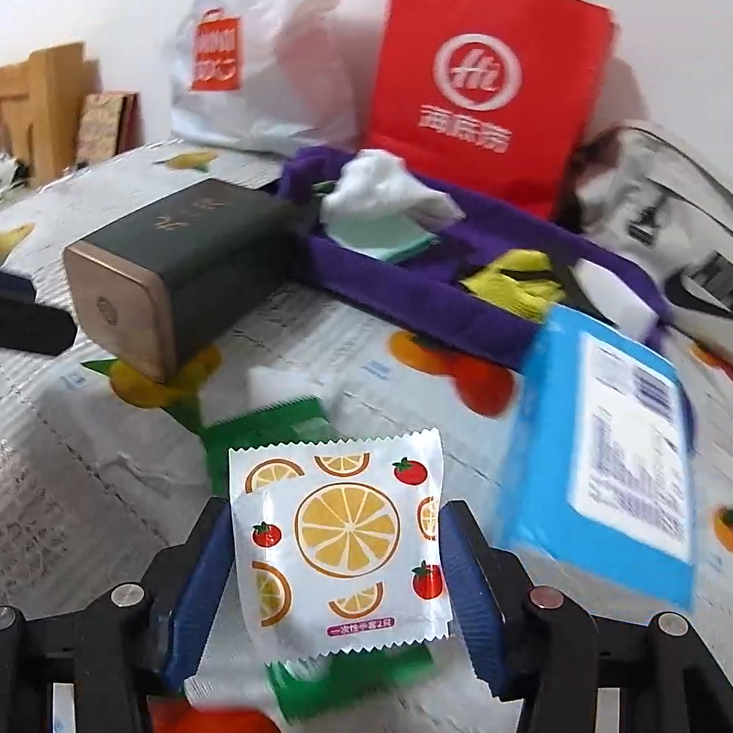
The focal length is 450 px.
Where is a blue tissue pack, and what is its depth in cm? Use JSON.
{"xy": [598, 489], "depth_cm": 14.4}
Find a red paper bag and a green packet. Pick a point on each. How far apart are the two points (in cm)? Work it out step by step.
Red paper bag: at (488, 73), depth ≈ 34.3 cm
Green packet: at (301, 419), depth ≈ 18.9 cm
Gap in the image plane ≈ 36.6 cm
Depth gap = 34.3 − 18.9 = 15.4 cm
Straight-line distance = √(gap in the image plane² + depth gap²) = √(36.6² + 15.4²) = 39.7 cm
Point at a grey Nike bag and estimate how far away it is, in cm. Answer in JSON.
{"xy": [695, 261], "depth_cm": 32.0}
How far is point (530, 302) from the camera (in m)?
0.25
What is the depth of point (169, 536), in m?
0.17
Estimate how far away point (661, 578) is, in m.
0.12
